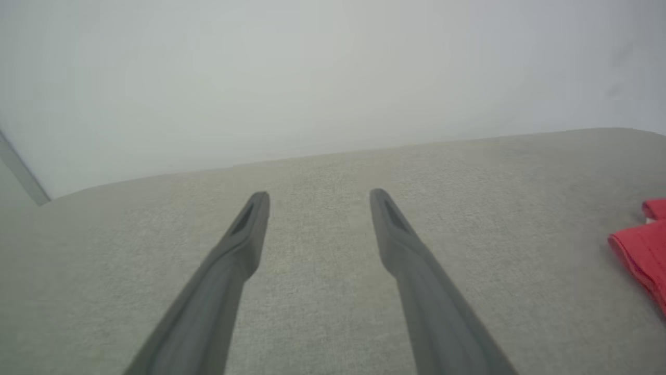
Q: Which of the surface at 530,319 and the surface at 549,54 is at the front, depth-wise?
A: The surface at 530,319
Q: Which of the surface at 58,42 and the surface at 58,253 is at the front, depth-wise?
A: The surface at 58,253
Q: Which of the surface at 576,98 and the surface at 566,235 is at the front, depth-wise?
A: The surface at 566,235
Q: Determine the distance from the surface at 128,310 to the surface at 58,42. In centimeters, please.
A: About 52.6 cm
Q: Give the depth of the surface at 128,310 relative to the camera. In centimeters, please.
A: About 18.6 cm
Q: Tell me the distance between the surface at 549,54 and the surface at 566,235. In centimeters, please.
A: About 52.4 cm
